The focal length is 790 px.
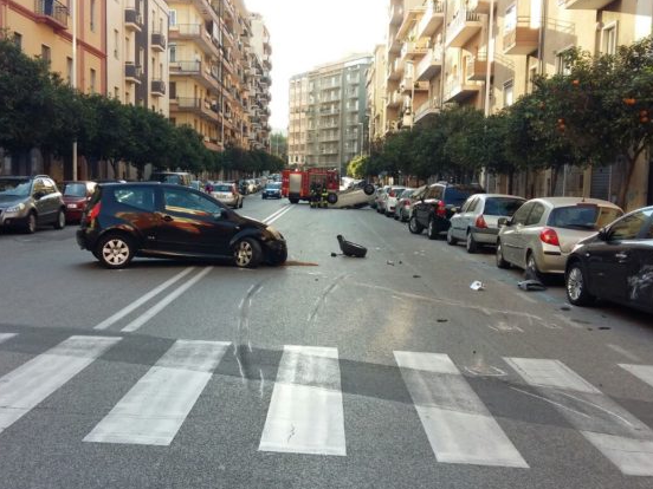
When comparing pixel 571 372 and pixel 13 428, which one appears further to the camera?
pixel 571 372

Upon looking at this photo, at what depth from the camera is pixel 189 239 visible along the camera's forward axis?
13640 mm

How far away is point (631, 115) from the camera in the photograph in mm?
15649

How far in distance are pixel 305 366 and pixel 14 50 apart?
21.4 m

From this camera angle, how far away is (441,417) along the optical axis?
5254 mm

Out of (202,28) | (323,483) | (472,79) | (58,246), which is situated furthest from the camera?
(202,28)

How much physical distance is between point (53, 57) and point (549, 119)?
27429mm

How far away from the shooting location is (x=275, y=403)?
542 centimetres

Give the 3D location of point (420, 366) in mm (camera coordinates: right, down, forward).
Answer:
(805, 1051, 6769)

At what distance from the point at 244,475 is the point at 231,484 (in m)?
0.14

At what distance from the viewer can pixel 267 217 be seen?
109 feet

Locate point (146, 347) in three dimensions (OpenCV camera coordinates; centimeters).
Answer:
(-164, 94, 710)

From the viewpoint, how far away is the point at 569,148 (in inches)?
747

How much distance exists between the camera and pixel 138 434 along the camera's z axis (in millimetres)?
4664

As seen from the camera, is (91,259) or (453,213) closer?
(91,259)

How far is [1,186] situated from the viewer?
22.1m

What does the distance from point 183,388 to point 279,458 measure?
1.61 meters

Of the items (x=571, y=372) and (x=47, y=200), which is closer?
(x=571, y=372)

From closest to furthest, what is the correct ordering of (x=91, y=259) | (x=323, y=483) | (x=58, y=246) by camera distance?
(x=323, y=483) < (x=91, y=259) < (x=58, y=246)

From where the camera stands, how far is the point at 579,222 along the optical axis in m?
13.0

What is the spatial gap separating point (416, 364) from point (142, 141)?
117ft

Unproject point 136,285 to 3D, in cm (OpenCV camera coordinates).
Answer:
(-275, 59, 1132)

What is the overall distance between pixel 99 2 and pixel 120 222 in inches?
1388
